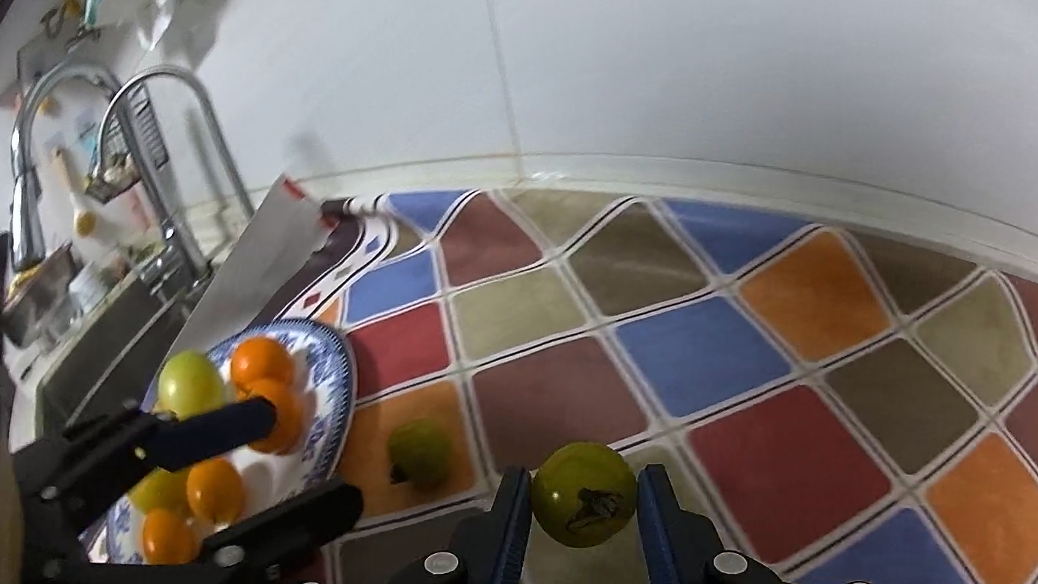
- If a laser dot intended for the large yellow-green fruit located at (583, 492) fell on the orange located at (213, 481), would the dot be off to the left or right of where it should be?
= left
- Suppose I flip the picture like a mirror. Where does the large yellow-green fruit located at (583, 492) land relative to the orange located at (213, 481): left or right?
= left
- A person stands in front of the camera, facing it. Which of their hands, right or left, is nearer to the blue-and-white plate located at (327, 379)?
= right
